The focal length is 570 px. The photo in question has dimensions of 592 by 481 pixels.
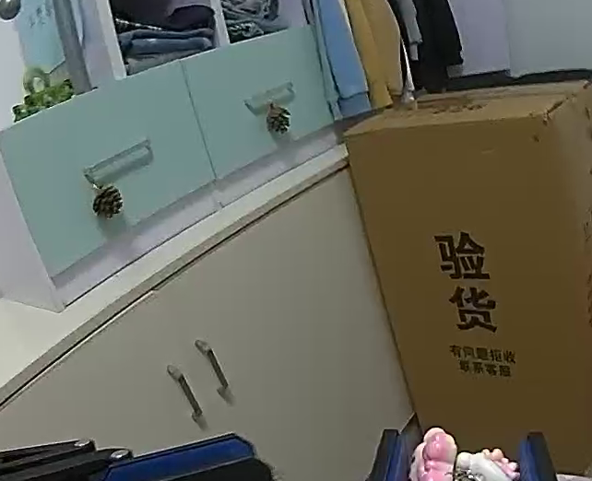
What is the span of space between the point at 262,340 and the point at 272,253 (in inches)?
6.11

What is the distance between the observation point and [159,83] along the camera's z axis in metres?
0.96

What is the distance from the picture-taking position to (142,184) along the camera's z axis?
3.113 feet

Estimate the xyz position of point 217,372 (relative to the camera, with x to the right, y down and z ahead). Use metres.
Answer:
(-0.137, 0.213, 0.928)

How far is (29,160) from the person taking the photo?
80.2 cm

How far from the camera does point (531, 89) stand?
108.1cm

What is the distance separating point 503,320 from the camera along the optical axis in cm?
107.1

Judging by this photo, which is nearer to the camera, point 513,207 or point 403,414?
point 513,207

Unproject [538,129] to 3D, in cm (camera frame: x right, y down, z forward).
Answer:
(38.3, -18.8, 85.3)

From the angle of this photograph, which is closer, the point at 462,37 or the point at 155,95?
the point at 155,95

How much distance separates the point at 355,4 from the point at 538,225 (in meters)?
0.65

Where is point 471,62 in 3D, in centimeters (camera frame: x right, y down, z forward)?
(46.9, -51.4, 150.6)

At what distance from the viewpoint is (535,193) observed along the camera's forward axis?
0.92 metres

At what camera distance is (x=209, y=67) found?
1.03m

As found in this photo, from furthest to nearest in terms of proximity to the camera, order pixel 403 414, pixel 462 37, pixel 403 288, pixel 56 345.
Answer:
pixel 462 37 → pixel 403 414 → pixel 403 288 → pixel 56 345

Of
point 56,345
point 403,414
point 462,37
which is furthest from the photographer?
point 462,37

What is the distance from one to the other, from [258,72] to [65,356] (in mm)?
662

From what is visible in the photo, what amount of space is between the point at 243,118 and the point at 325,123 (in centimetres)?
23.7

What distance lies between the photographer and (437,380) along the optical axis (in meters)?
1.25

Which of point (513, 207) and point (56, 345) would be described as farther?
point (513, 207)

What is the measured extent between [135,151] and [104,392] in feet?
1.28

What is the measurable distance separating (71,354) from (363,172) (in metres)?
0.65

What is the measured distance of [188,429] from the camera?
35.01 inches
